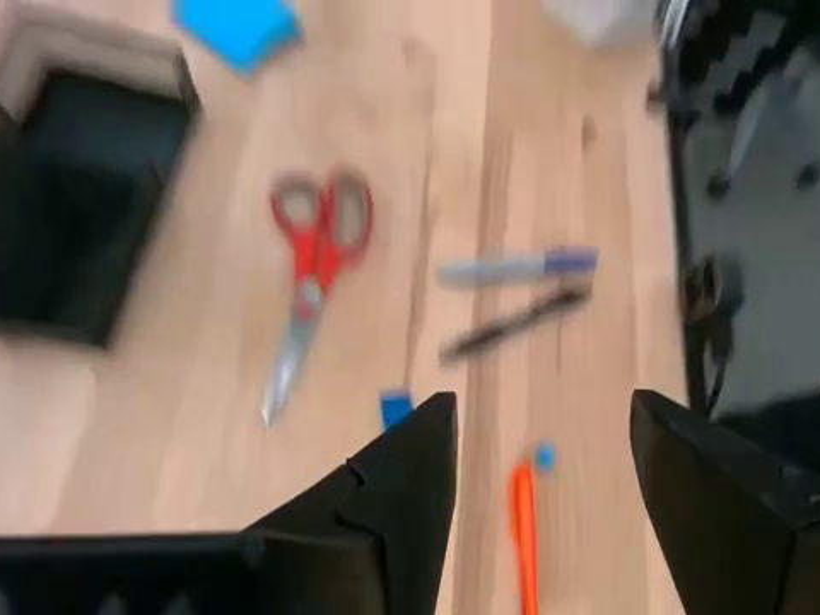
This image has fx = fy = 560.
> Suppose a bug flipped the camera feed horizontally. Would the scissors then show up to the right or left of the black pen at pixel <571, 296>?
right
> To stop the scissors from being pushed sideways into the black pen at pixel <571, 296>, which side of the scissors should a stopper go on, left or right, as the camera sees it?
right
